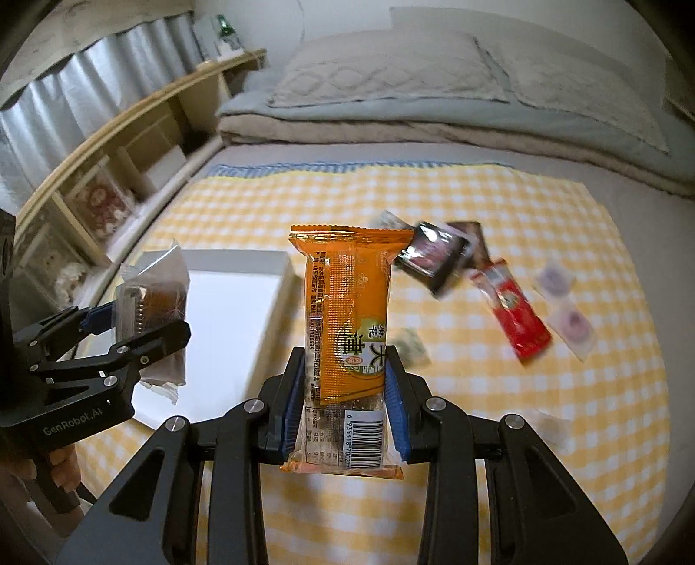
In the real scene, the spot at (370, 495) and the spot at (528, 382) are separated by 20.2 centimeters, point to point.
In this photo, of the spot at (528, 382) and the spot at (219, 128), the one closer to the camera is the spot at (528, 382).
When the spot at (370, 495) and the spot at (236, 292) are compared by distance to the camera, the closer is the spot at (370, 495).
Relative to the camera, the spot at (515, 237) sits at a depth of 34.6 centimeters.
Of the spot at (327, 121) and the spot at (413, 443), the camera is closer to the spot at (413, 443).
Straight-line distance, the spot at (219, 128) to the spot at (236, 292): 66.4 centimeters.
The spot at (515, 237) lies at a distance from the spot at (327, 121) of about 56.7 centimeters.
